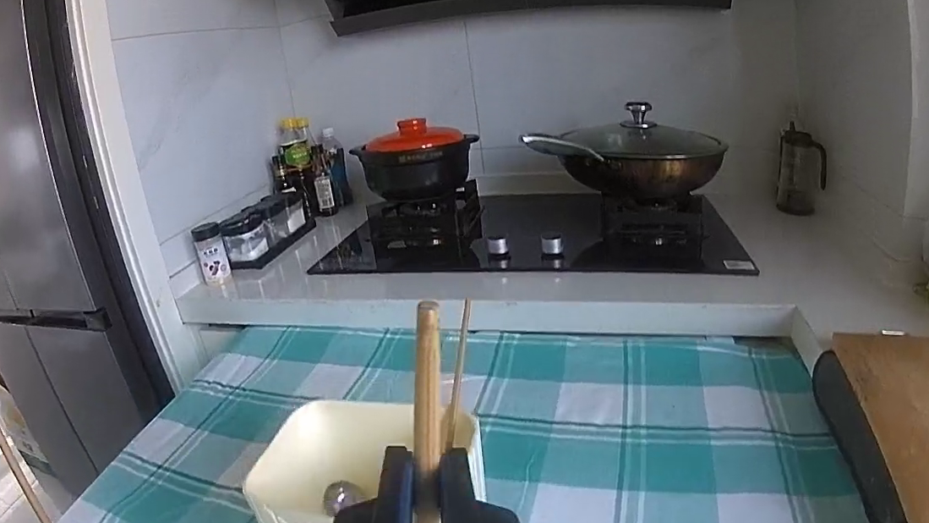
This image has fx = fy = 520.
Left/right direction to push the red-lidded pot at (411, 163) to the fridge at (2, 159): left.
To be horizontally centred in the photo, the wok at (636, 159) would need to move left.
